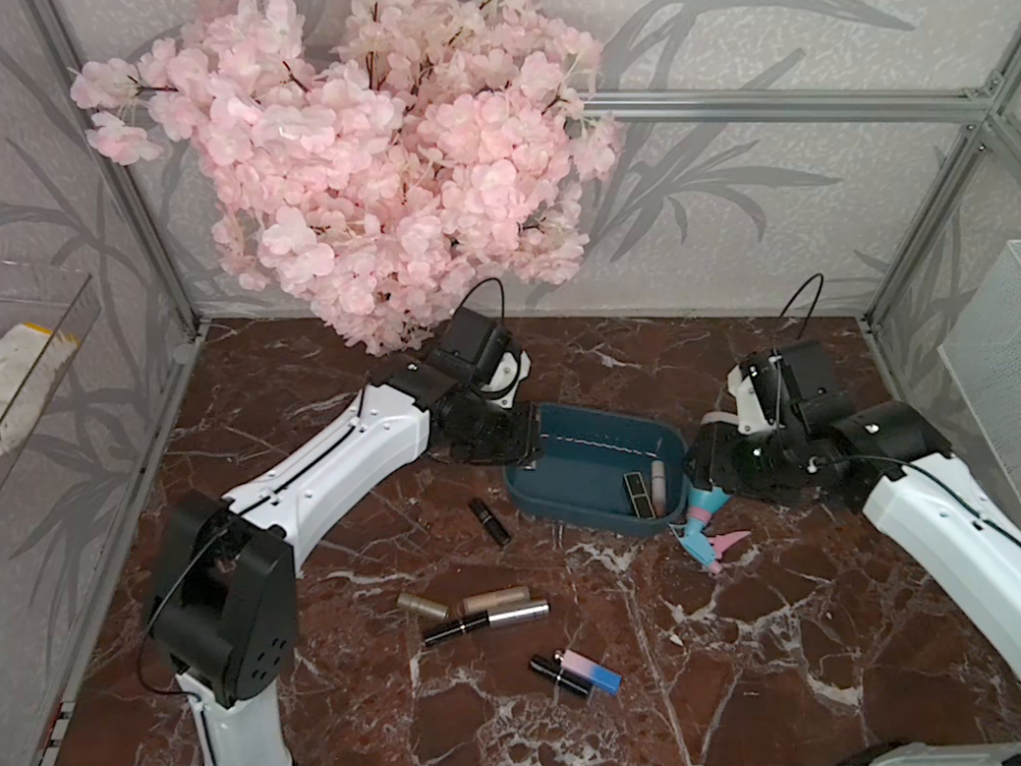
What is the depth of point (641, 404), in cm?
112.5
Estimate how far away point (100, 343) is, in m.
1.022
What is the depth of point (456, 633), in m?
0.875
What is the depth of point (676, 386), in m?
1.164
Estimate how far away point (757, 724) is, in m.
0.826
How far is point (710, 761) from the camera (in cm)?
79.9
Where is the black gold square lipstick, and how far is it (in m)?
(642, 482), 1.002 m
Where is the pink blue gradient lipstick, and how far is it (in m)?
(608, 678), 0.843 m
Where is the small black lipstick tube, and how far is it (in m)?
(485, 515), 0.975 m
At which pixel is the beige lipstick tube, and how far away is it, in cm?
(505, 597), 90.5 cm
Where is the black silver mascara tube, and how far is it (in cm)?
(530, 610), 88.7 cm
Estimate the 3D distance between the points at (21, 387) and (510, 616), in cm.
57.4
